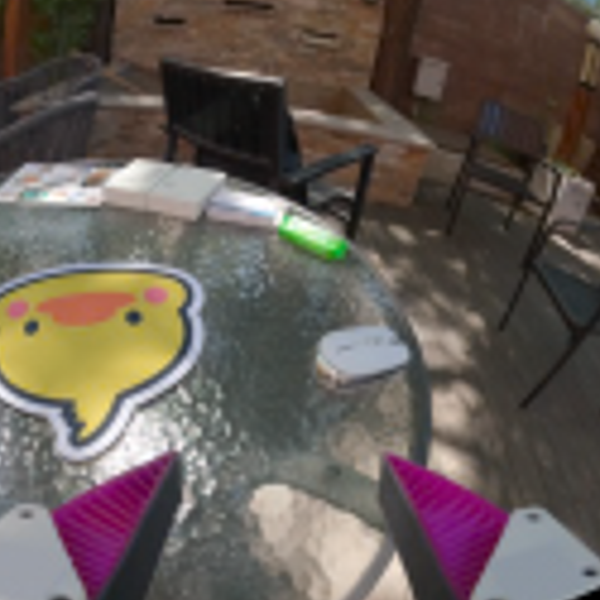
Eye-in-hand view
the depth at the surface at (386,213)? around 2446 mm
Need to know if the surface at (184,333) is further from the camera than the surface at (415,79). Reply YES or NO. NO
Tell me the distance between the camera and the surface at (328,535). around 255 mm
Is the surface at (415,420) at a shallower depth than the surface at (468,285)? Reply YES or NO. YES
